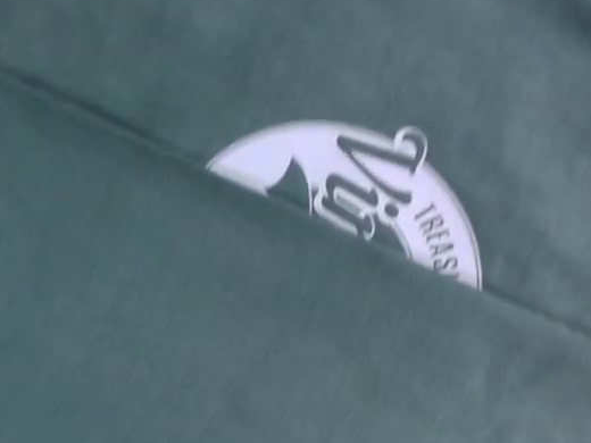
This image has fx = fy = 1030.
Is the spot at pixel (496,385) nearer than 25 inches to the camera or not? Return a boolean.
true
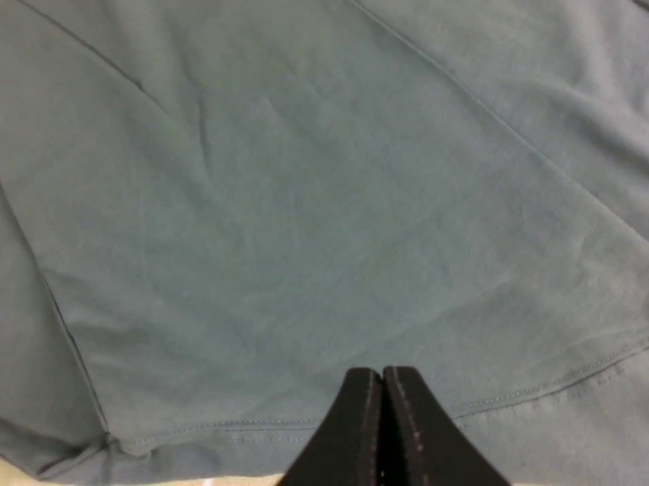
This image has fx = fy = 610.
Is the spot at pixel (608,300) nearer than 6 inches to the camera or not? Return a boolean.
false
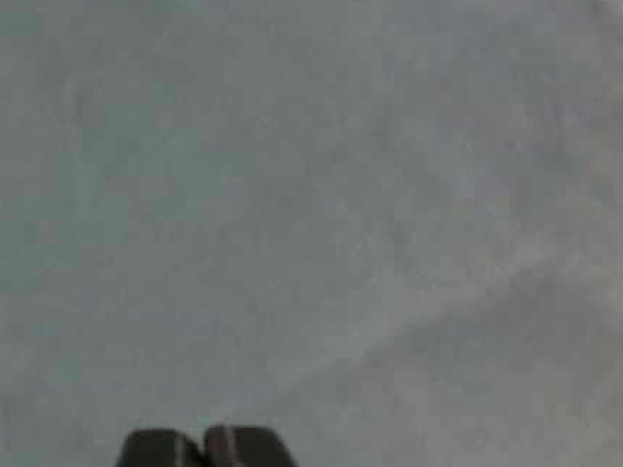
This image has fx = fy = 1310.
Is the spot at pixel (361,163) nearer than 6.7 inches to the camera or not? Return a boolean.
false
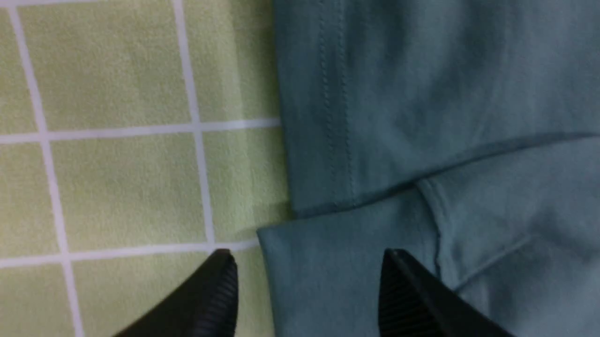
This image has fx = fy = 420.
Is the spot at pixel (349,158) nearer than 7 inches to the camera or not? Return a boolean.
true
